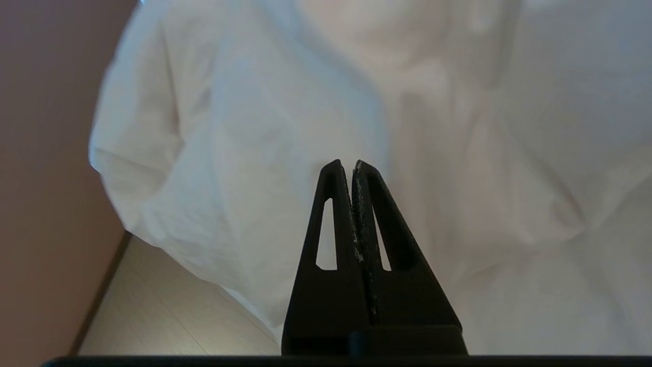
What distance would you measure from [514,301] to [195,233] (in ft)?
0.786

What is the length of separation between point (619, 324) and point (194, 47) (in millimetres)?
370

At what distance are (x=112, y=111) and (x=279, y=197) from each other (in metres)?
0.250

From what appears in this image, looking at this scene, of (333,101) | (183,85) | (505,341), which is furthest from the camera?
(183,85)

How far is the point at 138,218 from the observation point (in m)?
0.344

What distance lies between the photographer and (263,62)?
7.38 inches

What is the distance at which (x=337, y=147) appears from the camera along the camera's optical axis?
6.46 inches

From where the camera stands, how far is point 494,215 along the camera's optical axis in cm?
16.7

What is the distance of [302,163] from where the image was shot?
17.0cm

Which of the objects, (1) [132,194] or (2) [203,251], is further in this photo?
(1) [132,194]

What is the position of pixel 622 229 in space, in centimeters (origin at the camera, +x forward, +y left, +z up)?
(21.2, -19.2, -2.9)

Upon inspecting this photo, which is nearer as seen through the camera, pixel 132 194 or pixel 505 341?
pixel 505 341

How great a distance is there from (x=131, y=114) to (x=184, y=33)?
0.313 ft

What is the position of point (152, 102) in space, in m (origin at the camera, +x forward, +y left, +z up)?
(0.315, 0.167, 0.079)

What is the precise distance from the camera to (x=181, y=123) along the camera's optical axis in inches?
12.41

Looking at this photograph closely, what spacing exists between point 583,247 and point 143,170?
14.94 inches

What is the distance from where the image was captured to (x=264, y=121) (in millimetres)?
183

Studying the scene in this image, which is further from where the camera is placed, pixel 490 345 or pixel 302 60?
pixel 490 345

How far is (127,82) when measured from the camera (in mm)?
323

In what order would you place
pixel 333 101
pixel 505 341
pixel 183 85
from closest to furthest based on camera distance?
pixel 333 101 < pixel 505 341 < pixel 183 85

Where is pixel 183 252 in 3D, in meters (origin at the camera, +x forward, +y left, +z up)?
(0.281, 0.122, -0.057)

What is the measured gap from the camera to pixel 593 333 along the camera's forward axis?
0.202m

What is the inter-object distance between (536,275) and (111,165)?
39.1 centimetres
